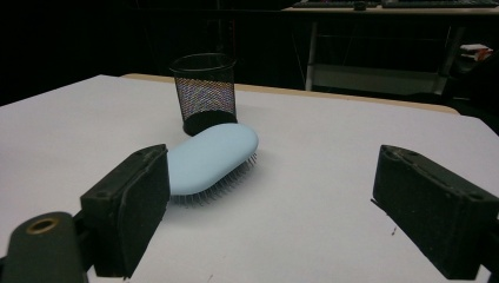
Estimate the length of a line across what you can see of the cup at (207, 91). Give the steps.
Real size ≈ 7.5 cm
Edge pixels: (178, 97), (233, 86)
Apparent size = √((233 - 178)² + (97 - 86)²) = 56 px
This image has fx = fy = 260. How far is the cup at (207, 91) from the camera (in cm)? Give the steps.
Depth = focal length × real size / apparent size = 260 × 7.5 / 56 = 34.8 cm
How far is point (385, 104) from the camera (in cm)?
45.1
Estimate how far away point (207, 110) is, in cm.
33.9
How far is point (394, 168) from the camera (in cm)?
8.6
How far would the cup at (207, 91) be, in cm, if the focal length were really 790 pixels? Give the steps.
Depth = focal length × real size / apparent size = 790 × 7.5 / 56 = 105.8 cm
